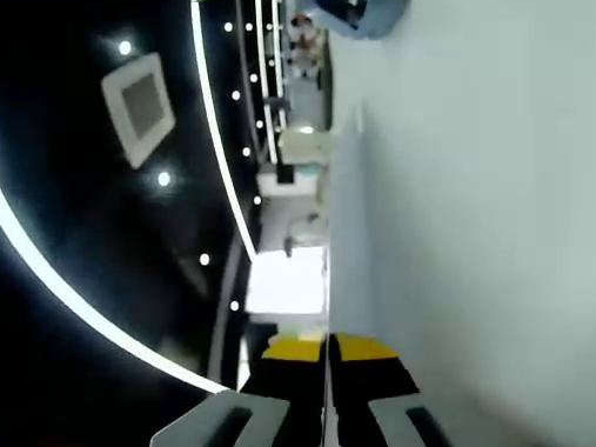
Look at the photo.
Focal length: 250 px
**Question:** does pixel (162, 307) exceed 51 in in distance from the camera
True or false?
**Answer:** True

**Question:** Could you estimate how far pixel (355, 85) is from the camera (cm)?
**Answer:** 31.4

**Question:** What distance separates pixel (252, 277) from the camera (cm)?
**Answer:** 553.3

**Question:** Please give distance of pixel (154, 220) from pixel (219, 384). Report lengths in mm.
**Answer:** 3238

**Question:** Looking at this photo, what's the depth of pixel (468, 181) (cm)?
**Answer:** 7.7

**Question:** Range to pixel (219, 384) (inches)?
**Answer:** 152.8

